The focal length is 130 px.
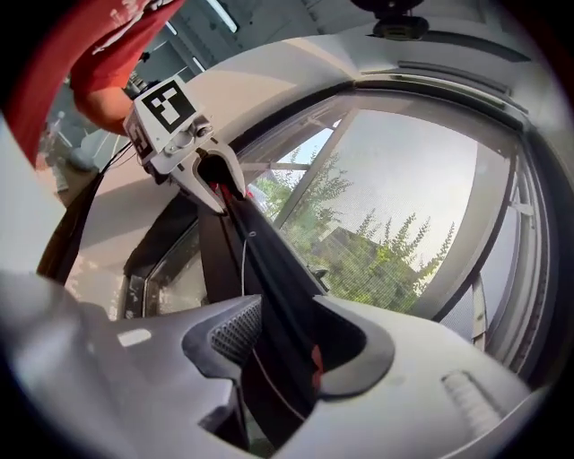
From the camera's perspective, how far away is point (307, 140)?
20.21 inches

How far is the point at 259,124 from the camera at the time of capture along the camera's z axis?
1.288ft

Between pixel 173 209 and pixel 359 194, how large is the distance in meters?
0.676

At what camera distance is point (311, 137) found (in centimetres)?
51.3

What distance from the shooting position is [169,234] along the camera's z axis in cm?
44.6

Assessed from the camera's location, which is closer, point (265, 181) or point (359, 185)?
point (359, 185)

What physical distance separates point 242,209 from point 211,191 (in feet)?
0.177

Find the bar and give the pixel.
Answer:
(268,278)

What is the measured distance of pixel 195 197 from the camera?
0.544 ft

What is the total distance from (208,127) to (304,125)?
1.491 feet

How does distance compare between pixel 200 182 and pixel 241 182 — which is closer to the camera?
pixel 200 182

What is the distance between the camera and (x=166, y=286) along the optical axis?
0.560 metres

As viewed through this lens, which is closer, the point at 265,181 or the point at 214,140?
the point at 214,140

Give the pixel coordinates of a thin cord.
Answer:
(241,268)

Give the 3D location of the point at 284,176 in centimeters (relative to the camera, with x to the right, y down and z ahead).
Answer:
(-0.6, -22.9, 55.7)

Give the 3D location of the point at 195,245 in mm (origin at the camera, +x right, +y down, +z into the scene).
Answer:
(-401, 68, 532)

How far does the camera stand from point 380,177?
1.311 feet

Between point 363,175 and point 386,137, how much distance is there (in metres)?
0.188

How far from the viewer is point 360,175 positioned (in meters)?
0.454
